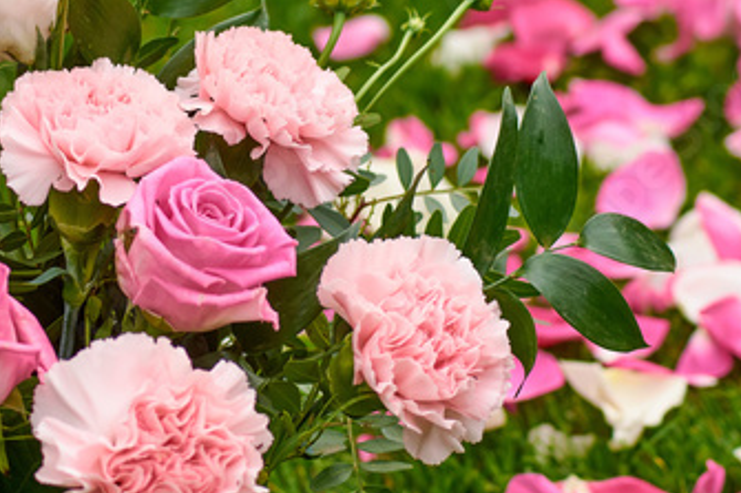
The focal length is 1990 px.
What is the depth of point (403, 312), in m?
0.553
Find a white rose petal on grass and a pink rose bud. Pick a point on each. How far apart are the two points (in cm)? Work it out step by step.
White rose petal on grass: pixel (627, 396), depth ≈ 90.5 cm
Pink rose bud: pixel (200, 248), depth ≈ 51.8 cm
Gap across the image ≈ 20.0 cm
Depth gap = 90.5 - 51.8 = 38.7 cm
Total distance = √(gap across the image² + depth gap²) = √(20.0² + 38.7²) = 43.6 cm
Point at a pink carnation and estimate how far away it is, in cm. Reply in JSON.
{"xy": [153, 447], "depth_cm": 51.9}
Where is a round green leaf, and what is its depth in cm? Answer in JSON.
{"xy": [547, 166], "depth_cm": 60.6}
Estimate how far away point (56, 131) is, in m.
0.542
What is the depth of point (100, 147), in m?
0.539
